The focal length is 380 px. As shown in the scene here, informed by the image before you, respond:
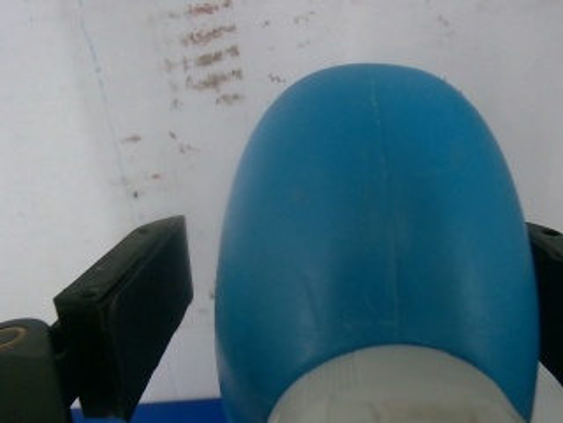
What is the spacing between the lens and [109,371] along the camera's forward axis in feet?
0.223

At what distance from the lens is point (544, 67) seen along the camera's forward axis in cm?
19.4

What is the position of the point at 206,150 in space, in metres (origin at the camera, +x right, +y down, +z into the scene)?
(-0.042, -0.034, 0.219)

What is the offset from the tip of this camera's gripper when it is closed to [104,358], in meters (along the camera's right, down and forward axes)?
(-0.046, 0.018, -0.046)

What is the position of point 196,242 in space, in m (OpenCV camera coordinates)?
(-0.051, 0.019, 0.234)

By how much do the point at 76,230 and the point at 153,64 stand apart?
110mm

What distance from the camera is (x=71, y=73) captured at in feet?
0.701

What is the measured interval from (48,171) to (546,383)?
0.340 m

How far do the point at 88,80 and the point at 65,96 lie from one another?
1.6cm

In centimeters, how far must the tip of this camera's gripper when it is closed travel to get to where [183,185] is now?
13.5

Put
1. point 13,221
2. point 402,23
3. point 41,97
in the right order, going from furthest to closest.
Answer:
point 13,221, point 41,97, point 402,23

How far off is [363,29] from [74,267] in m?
0.220

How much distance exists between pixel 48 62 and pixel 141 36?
2.13 inches

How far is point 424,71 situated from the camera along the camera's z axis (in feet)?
0.659

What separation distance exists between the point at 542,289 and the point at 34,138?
25.2 centimetres

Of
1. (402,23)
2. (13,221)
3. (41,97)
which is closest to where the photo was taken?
(402,23)

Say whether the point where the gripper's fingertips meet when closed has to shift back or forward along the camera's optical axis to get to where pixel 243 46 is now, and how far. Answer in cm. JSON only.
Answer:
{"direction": "forward", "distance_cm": 9.0}

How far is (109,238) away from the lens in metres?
0.238

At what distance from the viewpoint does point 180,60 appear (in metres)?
0.207

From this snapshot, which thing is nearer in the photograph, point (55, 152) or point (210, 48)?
point (210, 48)

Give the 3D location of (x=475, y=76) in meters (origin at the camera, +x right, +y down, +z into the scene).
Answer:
(0.104, -0.072, 0.198)

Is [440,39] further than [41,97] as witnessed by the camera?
No

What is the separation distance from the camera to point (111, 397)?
0.229ft

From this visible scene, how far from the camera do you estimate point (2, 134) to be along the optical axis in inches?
8.88

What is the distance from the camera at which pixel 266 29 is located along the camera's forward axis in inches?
7.88

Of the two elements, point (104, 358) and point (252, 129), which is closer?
point (104, 358)

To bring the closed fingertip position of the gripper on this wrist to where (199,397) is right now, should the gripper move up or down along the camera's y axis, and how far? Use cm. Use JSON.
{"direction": "down", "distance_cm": 11.9}
